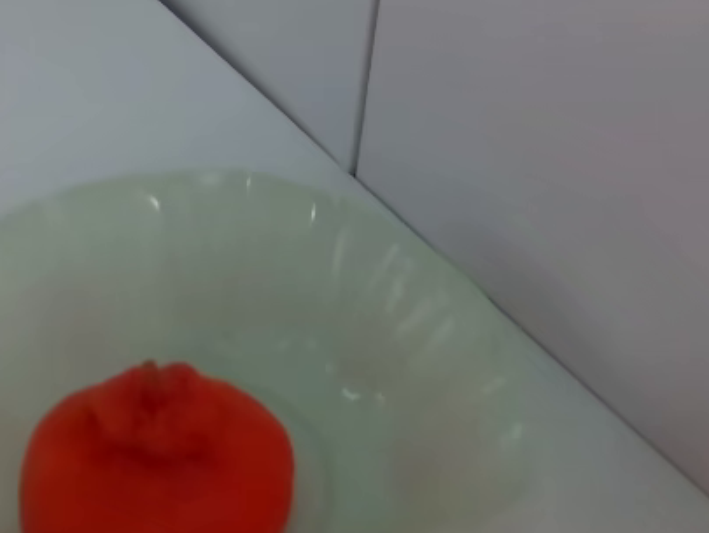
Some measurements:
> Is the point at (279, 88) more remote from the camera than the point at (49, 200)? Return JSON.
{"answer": true}
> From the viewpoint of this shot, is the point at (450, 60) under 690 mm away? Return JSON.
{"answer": true}
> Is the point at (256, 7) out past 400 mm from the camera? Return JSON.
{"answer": true}
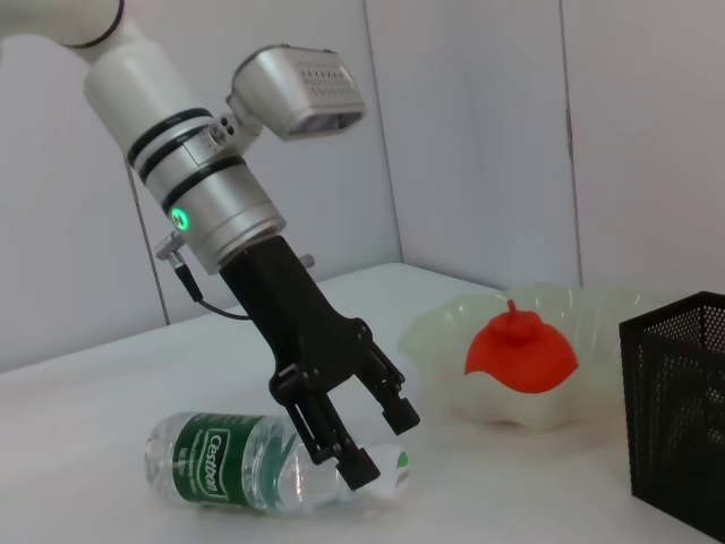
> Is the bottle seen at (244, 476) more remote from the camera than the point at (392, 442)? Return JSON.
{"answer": false}
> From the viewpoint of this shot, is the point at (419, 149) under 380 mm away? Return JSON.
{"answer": false}
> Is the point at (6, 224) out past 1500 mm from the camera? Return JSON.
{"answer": false}
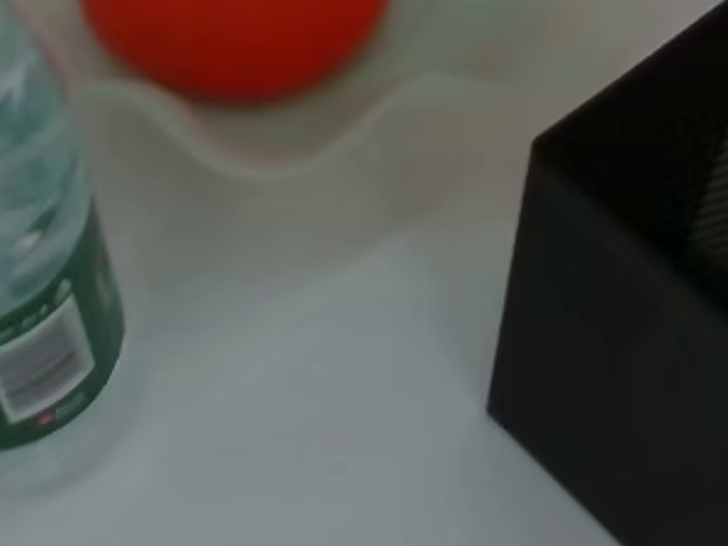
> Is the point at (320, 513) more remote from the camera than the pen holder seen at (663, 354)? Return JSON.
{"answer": true}
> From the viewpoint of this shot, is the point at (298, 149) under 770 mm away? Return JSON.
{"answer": true}
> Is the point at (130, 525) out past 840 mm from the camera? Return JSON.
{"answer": false}
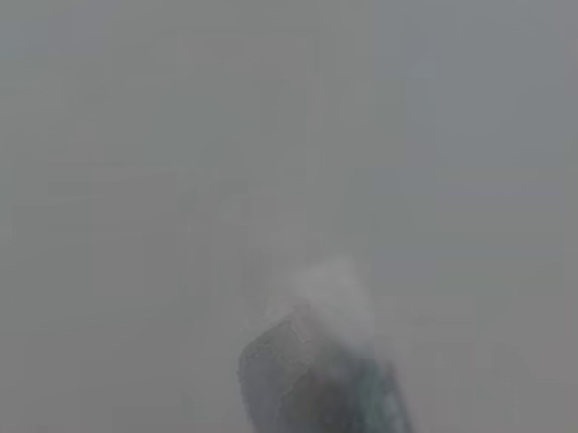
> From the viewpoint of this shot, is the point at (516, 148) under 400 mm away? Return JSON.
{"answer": true}
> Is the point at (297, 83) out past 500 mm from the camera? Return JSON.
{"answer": false}
